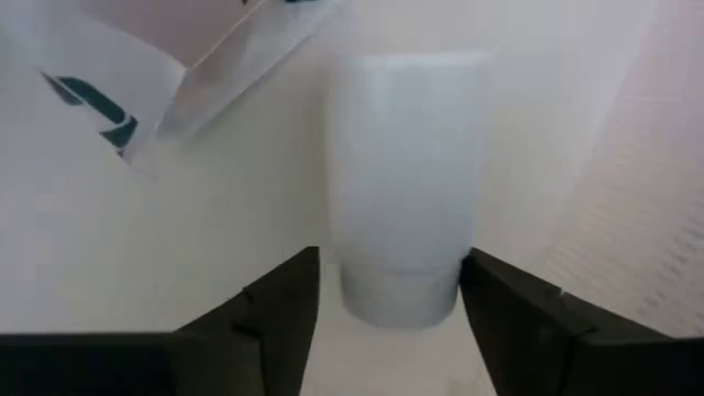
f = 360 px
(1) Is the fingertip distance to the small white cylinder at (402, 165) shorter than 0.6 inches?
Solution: No.
